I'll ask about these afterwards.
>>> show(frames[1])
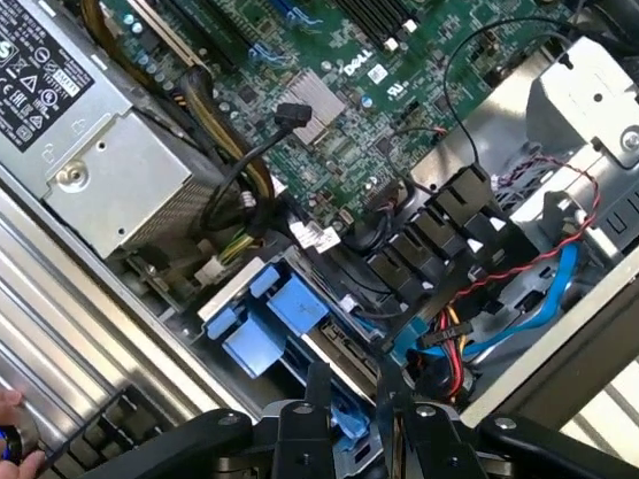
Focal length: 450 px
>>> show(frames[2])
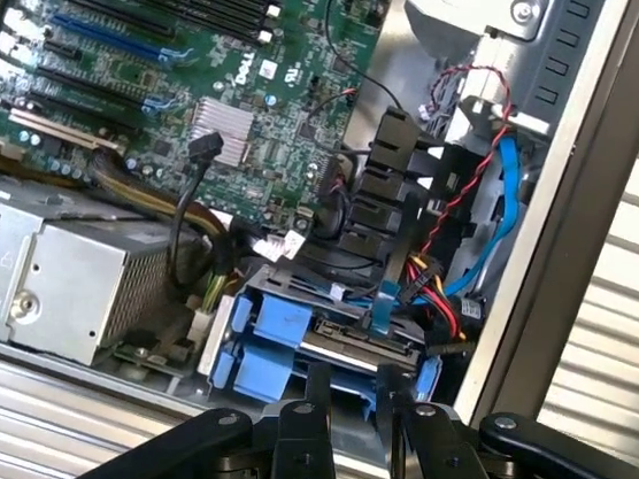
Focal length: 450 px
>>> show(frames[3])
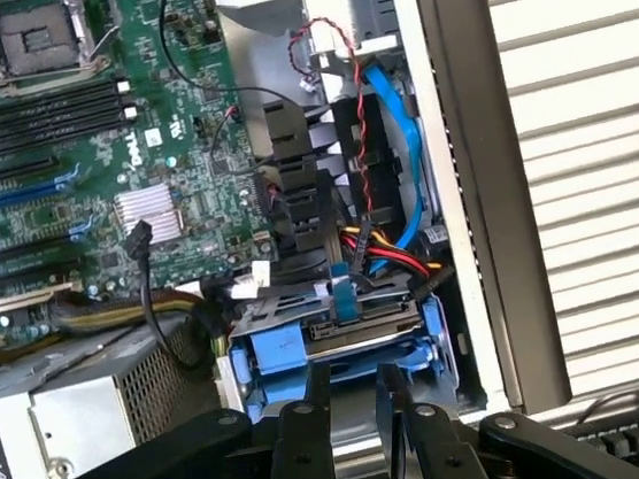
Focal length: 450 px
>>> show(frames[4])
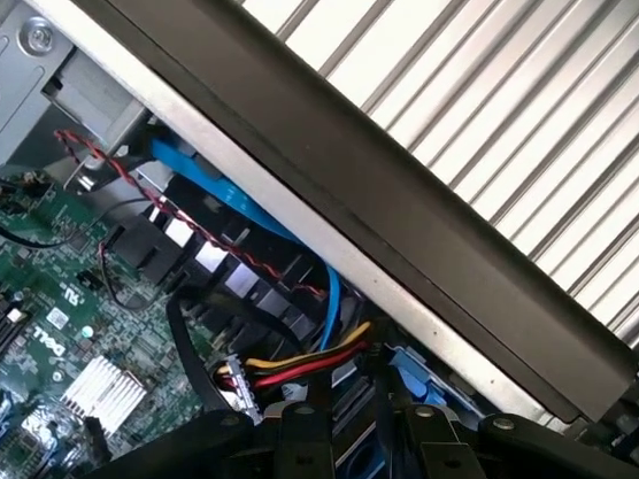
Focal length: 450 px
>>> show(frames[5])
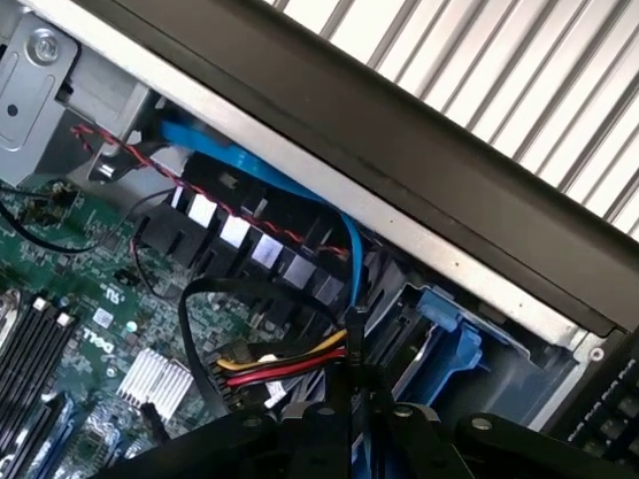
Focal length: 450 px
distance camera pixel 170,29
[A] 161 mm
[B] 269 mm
A
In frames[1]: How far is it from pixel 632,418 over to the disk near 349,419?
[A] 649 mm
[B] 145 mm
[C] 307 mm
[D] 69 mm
C
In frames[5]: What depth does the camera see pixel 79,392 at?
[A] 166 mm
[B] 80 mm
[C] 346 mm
C
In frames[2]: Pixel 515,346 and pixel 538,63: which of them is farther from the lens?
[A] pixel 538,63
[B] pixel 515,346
A
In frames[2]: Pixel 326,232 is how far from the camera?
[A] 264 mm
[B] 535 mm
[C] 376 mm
C
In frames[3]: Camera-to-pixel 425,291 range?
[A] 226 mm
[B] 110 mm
A
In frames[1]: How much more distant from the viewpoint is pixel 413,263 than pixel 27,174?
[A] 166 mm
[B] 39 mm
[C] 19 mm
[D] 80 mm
D
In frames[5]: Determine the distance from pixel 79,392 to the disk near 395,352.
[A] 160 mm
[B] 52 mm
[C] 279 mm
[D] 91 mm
C
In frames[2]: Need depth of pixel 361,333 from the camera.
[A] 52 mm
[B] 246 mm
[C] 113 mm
B
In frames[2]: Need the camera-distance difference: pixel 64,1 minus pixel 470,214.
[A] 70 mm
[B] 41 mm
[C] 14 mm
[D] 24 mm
A
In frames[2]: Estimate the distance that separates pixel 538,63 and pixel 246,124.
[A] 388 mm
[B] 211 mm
B
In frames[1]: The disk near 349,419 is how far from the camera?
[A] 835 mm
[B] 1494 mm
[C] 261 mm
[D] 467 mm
C
